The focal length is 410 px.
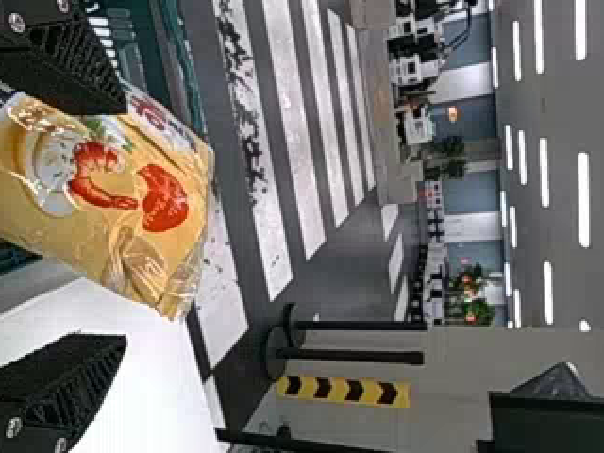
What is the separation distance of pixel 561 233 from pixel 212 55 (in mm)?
6724

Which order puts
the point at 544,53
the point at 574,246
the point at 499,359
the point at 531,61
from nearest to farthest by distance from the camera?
the point at 499,359
the point at 574,246
the point at 544,53
the point at 531,61

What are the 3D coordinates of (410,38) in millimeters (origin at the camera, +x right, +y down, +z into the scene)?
(2133, -3721, 8186)

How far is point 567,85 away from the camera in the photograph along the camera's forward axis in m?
5.89

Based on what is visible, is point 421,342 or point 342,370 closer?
point 342,370

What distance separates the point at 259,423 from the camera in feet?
7.59

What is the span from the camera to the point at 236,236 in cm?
223.7

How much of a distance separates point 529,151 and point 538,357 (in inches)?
302.24

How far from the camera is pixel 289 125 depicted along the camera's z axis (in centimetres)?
309.8

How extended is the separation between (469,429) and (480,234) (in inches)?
505.26

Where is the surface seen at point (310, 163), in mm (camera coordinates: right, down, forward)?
(67, -541, 3510)

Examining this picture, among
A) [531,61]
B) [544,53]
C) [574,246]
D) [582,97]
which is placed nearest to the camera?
[582,97]

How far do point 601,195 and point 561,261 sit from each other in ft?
7.77

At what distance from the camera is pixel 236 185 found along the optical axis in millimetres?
2278

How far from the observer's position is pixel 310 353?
2.40 metres

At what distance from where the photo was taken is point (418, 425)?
7.562 ft

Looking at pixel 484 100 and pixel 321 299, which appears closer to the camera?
pixel 321 299

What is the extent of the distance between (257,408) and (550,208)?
7.08 meters

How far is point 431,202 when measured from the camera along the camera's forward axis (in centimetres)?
1390.0

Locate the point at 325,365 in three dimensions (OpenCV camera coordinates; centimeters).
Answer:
(14.4, 86.6, 257.0)

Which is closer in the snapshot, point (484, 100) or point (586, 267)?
point (586, 267)

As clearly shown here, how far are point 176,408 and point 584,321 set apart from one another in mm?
6969

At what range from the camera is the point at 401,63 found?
8.23m
